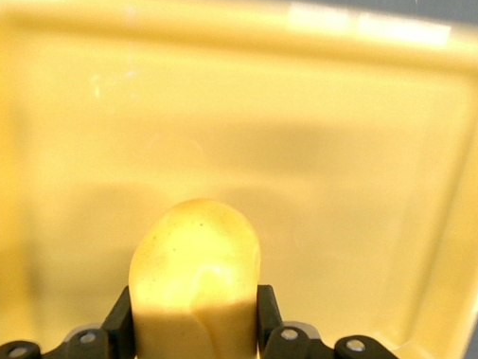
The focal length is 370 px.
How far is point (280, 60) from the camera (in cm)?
20.1
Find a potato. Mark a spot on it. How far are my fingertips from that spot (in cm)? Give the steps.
Where the fingertips would meet: at (199, 320), depth ~ 16.4 cm
Potato: at (196, 282), depth ~ 12.7 cm
Ahead = object depth - fingertip depth = 12.7 - 16.4 = -3.7 cm
Right of the fingertips ~ 0.1 cm
Down from the fingertips ~ -2.7 cm
Straight-line distance = sqrt(ahead**2 + right**2 + down**2) = sqrt((-3.7)**2 + 0.1**2 + (-2.7)**2) = 4.6 cm
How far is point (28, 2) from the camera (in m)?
0.155
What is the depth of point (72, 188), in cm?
19.7
